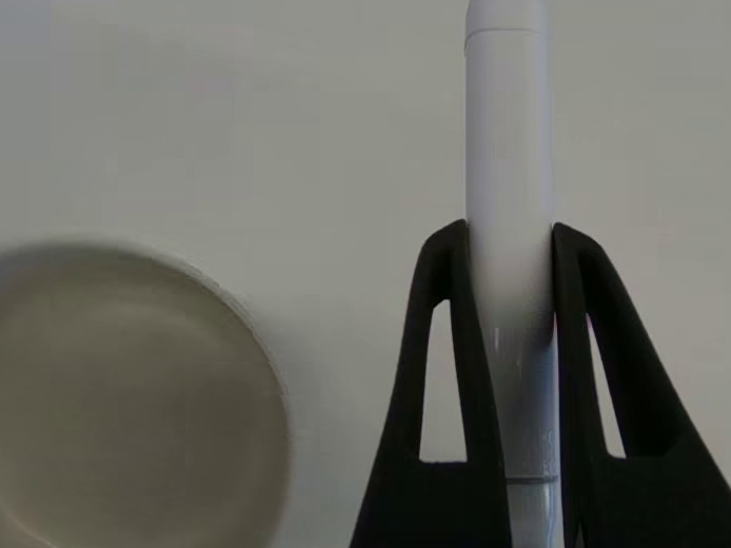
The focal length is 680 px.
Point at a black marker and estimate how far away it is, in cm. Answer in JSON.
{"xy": [508, 142], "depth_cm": 12.2}
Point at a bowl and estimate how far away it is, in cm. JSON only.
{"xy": [64, 436], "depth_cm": 22.1}
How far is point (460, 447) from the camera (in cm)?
25.3
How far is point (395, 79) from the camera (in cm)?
26.3
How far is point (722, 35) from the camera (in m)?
0.296
